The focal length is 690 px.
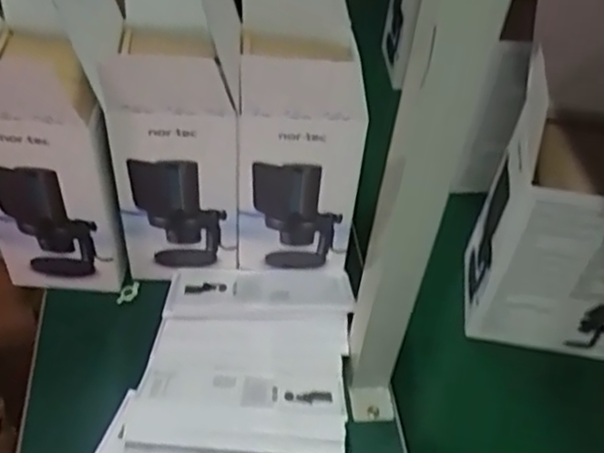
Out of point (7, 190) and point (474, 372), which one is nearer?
point (7, 190)

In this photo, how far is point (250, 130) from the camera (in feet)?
1.968

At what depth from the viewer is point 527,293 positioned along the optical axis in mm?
669

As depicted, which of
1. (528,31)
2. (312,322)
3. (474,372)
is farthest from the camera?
(474,372)

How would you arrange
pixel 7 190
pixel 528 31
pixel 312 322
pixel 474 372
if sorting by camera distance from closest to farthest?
1. pixel 7 190
2. pixel 312 322
3. pixel 528 31
4. pixel 474 372

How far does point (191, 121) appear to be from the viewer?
0.592 metres

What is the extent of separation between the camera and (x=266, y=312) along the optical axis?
687mm

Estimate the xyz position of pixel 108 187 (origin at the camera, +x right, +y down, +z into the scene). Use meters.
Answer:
(-0.180, -0.036, 0.640)

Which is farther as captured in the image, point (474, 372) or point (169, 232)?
point (474, 372)

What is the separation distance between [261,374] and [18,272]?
0.897ft

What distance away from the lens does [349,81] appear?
21.91 inches

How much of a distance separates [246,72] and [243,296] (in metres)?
0.249

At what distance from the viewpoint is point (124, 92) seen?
1.811ft

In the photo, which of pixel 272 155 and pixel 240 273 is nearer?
pixel 272 155

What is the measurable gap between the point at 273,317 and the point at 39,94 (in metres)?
0.301

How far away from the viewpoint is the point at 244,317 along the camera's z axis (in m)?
0.685

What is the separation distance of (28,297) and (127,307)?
1.273 ft

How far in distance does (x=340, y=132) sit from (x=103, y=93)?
0.203m

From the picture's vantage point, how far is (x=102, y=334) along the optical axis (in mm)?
727

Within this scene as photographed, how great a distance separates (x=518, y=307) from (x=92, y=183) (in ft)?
1.404

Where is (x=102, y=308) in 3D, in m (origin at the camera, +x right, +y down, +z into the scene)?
(-0.213, 0.088, 0.735)

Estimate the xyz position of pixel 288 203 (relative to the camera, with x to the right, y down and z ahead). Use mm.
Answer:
(-13, -23, 668)

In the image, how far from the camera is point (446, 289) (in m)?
0.946
